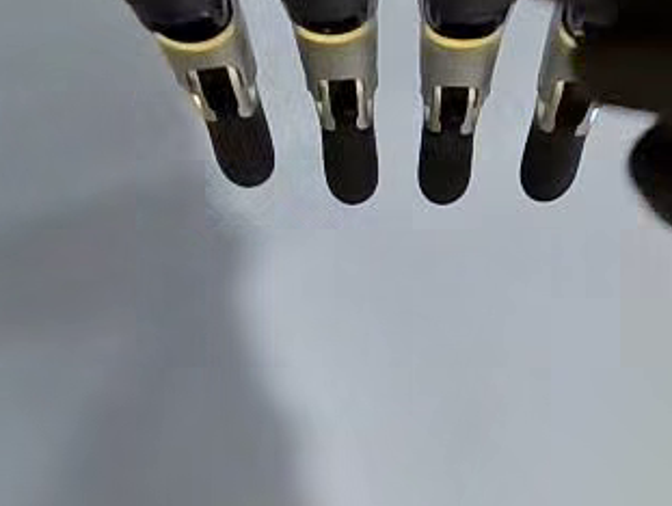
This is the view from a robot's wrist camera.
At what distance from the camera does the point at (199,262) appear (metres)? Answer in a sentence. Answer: Relative to the camera, the point at (199,262) sits at a depth of 0.524 m.
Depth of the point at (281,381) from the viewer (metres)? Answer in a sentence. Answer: Looking through the camera, the point at (281,381) is about 0.532 m away.
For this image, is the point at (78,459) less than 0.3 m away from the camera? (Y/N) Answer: N
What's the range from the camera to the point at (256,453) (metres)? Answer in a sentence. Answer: In this image, the depth of the point at (256,453) is roughly 0.517 m.
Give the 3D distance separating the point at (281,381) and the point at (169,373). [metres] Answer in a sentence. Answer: The straight-line distance between the point at (281,381) and the point at (169,373) is 0.085 m.
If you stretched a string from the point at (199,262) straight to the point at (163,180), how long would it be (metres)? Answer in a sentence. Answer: A straight line from the point at (199,262) to the point at (163,180) would be 0.064 m long.
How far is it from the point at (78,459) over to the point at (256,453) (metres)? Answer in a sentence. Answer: The distance from the point at (78,459) to the point at (256,453) is 0.123 m.
